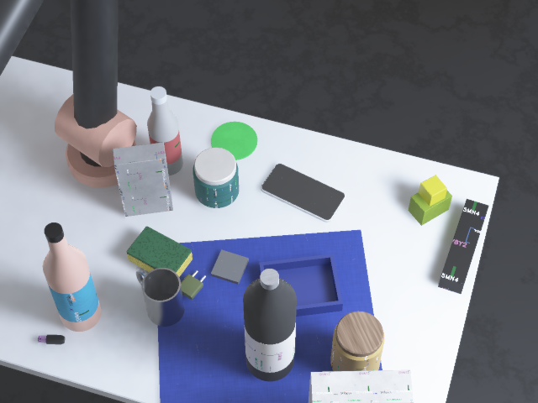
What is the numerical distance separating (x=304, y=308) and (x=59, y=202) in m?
0.548

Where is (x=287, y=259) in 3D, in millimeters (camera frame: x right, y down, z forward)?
(36, 111, 2018)

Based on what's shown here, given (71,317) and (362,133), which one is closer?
(71,317)

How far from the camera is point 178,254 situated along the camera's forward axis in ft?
6.624

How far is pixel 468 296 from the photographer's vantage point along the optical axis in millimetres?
2011

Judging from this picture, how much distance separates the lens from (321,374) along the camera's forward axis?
171.3cm

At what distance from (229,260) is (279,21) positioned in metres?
1.350

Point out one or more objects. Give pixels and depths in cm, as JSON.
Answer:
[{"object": "sponge", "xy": [159, 252], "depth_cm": 202.2}, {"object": "box", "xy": [463, 246], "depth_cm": 202.5}]

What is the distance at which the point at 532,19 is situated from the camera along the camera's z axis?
3.215 metres

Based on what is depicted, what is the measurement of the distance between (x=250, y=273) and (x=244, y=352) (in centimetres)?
16.5

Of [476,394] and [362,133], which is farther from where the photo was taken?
[362,133]

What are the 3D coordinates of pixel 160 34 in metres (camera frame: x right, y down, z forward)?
(-0.323, -0.502, 3.188)

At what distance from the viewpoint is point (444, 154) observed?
2.945 m

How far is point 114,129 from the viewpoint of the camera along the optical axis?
80.13 inches

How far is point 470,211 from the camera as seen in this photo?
2066 mm

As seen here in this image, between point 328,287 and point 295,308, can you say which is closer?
point 295,308

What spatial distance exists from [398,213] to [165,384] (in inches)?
22.58

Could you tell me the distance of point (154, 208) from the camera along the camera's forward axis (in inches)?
82.67
